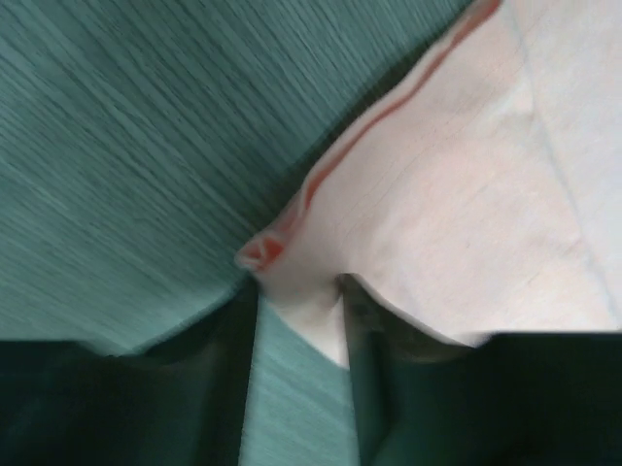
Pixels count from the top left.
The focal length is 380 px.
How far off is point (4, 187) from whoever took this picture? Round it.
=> 0.11 metres.
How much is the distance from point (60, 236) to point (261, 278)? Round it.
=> 0.07 metres.
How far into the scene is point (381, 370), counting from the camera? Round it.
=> 0.08 metres.
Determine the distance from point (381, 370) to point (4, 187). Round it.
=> 0.12 metres.
